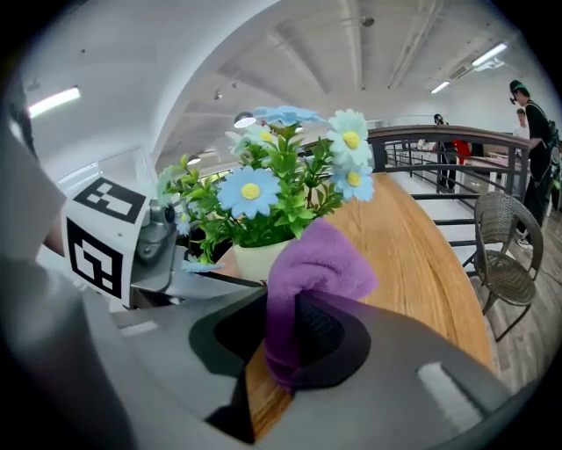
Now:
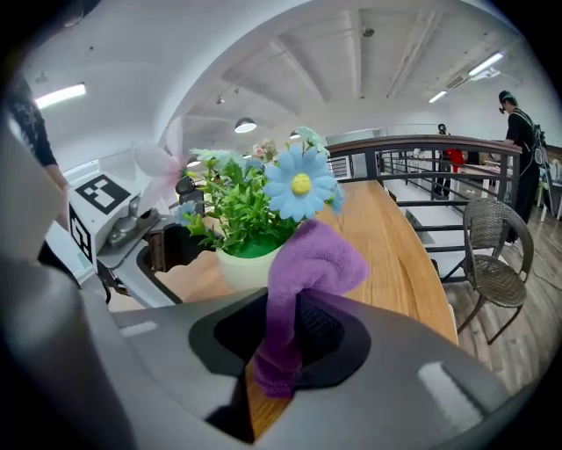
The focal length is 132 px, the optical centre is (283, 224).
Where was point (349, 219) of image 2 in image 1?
[365, 215]
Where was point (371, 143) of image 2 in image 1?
[377, 134]
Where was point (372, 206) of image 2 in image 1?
[388, 201]
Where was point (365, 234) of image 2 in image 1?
[387, 233]
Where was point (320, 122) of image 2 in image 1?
[320, 114]
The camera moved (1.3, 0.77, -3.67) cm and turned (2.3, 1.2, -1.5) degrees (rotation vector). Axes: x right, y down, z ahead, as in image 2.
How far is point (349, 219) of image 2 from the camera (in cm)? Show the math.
Match in image 1: (365, 215)
Lens distortion: too large to triangulate
Depth by eye ≈ 29.2 cm
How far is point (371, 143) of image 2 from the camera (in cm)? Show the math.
Match in image 1: (377, 134)
Lens distortion: too large to triangulate
Depth by eye ≈ 55.5 cm
